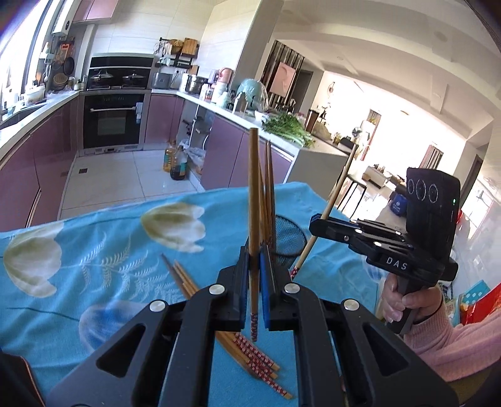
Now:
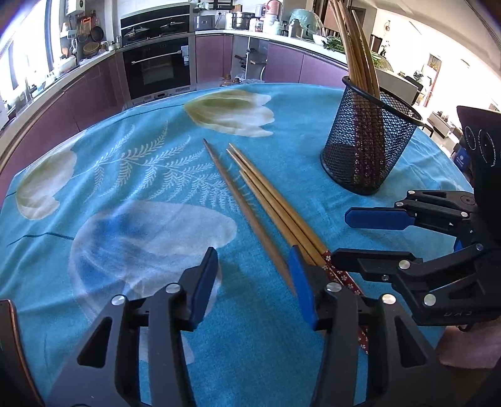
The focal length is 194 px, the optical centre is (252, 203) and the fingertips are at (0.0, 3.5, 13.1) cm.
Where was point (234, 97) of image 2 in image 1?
[177, 212]
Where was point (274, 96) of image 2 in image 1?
[208, 207]
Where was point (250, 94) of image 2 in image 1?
[189, 206]
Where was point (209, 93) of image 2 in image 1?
[159, 205]
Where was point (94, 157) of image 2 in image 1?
[77, 253]
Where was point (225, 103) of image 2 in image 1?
[170, 217]
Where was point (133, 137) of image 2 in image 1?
[106, 245]
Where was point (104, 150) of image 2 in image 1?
[85, 250]
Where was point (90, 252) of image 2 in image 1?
[95, 331]
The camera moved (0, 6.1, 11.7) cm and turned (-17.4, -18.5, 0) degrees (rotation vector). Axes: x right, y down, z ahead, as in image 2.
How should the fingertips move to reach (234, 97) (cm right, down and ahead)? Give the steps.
Match in image 1: (177, 212)
Lens distortion: too large to triangulate
Depth ~ 25.8 cm
Right of the camera ~ -2.7 cm
Down from the camera ~ -15.7 cm
Offset = (right, down, depth) - fingertips = (-2.7, -15.7, 25.8) - (0.0, 3.5, 13.1) = (-2.7, -19.2, 12.7) cm
Would closing now pinch that exact spot? no
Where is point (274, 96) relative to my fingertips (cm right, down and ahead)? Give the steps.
Match in image 1: (208, 207)
Lens distortion: too large to triangulate
Depth ~ 28.0 cm
Right of the camera ~ 3.6 cm
Down from the camera ~ -17.4 cm
Offset = (right, down, depth) - fingertips = (3.6, -17.4, 28.0) - (0.0, 3.5, 13.1) = (3.6, -20.9, 14.9) cm
Would closing now pinch that exact spot? no
